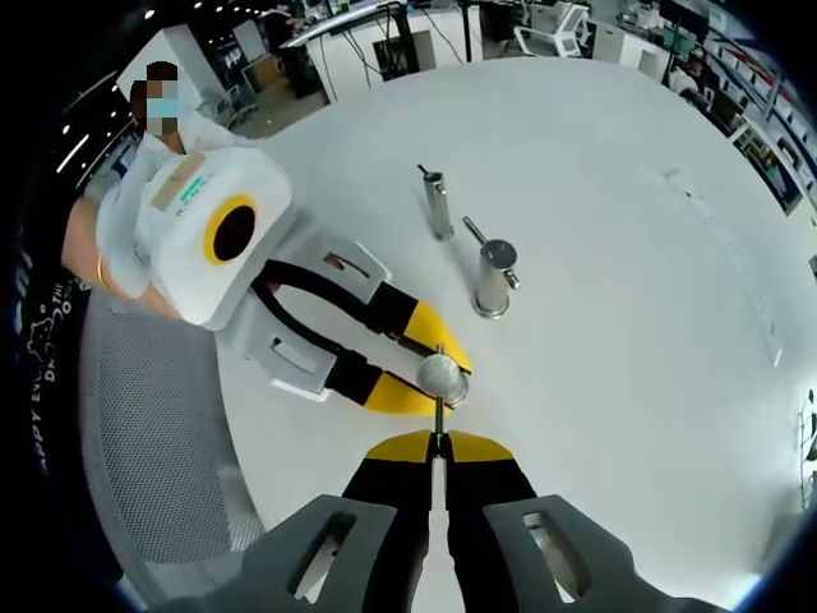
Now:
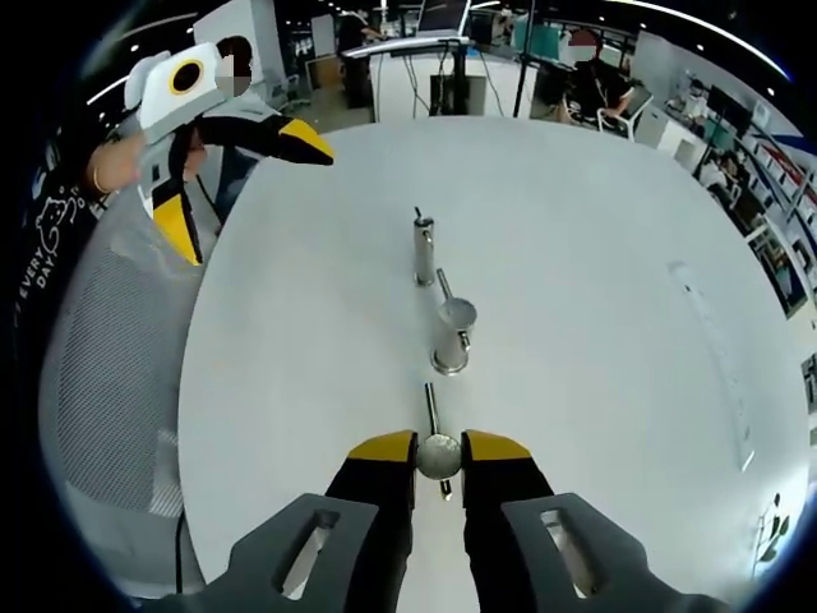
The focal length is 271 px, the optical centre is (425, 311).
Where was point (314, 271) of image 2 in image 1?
hidden
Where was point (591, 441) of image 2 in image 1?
[638, 351]
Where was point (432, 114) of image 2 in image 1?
[385, 79]
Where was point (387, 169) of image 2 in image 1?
[367, 139]
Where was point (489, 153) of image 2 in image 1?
[463, 100]
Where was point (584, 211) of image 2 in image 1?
[571, 135]
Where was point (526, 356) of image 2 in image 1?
[560, 283]
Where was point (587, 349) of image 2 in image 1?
[613, 265]
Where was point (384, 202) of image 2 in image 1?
[377, 170]
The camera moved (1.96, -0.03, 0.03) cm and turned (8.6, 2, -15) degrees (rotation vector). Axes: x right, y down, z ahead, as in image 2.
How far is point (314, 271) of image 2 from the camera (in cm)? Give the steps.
Same point in image 1: hidden, so can't triangulate
Estimated depth ≈ 23.6 cm
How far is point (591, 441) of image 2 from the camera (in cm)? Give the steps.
Same point in image 1: (638, 351)
Lens distortion: too large to triangulate
Estimated depth ≈ 15.4 cm
